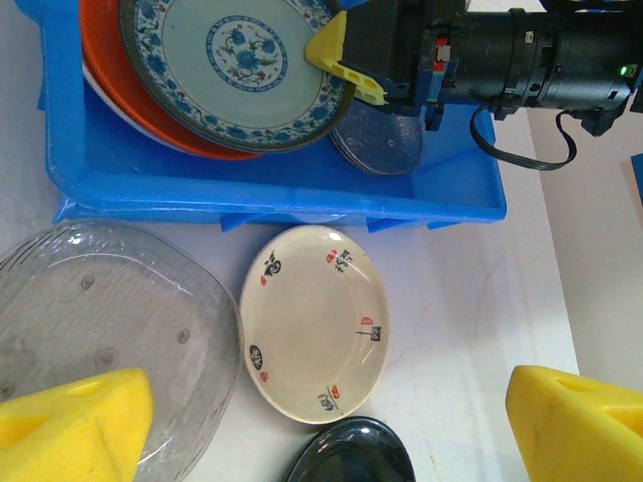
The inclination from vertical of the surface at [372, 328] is 66°.
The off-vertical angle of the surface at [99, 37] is 80°.
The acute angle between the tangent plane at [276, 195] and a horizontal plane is 4°.
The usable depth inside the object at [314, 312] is 1.4 cm.
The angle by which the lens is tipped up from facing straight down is 42°.
